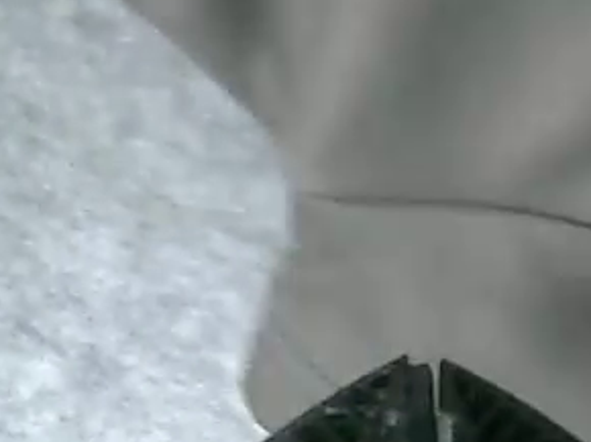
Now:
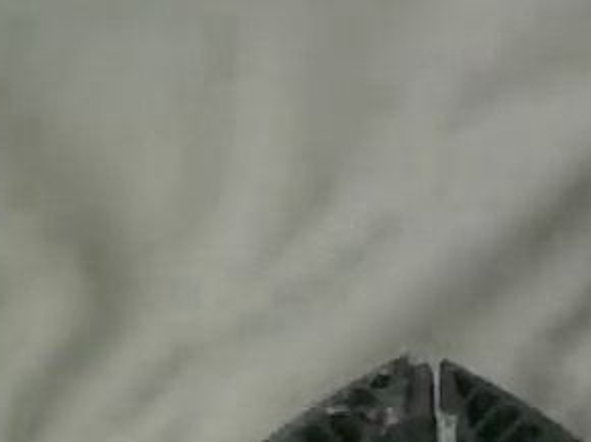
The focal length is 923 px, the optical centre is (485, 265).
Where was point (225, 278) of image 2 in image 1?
out of view
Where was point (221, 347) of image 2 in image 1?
out of view
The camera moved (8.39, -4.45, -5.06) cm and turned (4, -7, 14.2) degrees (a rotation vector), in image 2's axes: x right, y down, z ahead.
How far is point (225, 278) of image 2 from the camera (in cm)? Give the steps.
Match in image 1: out of view, so can't triangulate
Depth ≈ 17.4 cm
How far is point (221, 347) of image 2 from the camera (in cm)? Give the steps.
Match in image 1: out of view, so can't triangulate
Depth ≈ 17.7 cm
